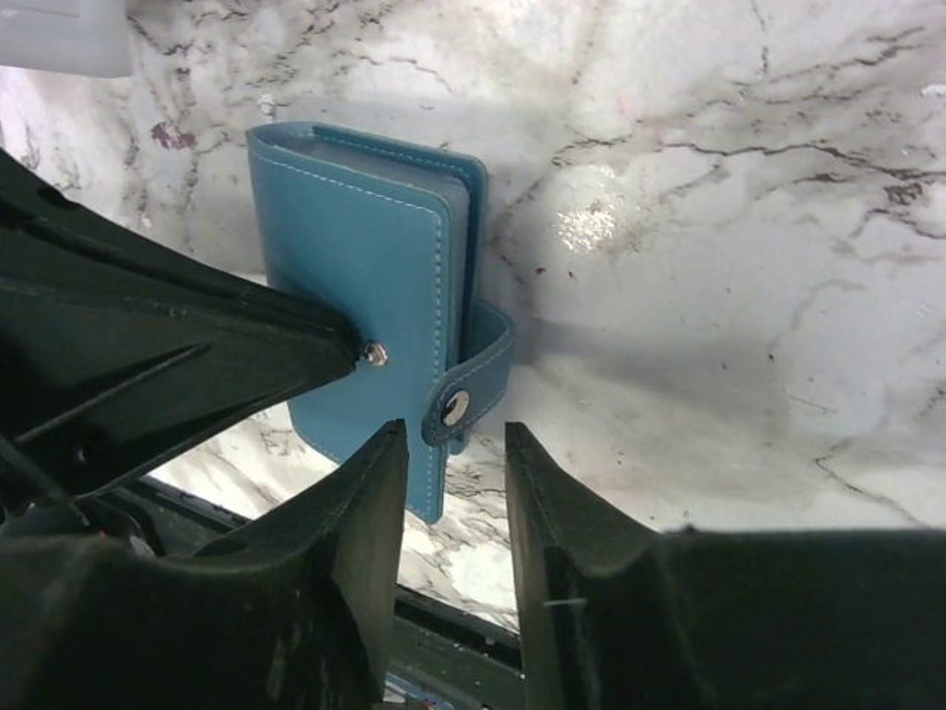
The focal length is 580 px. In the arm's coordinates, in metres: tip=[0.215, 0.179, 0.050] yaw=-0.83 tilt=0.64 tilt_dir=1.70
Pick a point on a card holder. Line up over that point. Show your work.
Card holder: at (373, 221)
Going straight down, the gripper lands at: (460, 430)
Offset right in the picture ≈ -0.025 m
Offset up in the picture ≈ 0.051 m
Picture right, in the arm's axes = (cos(yaw), sin(yaw)) = (cos(-0.83), sin(-0.83)) = (0.675, -0.738)
Picture up, in the arm's axes = (-sin(yaw), cos(yaw)) = (0.738, 0.675)
Move = offset right * picture right + offset up * picture up = -0.025 * (0.675, -0.738) + 0.051 * (0.738, 0.675) = (0.021, 0.053) m
New position = tip + move = (0.215, 0.179) + (0.021, 0.053) = (0.236, 0.232) m
Length of the move = sqrt(0.021^2 + 0.053^2) = 0.057 m
Already lined up (within 0.02 m)? 0.057 >= 0.02, so no
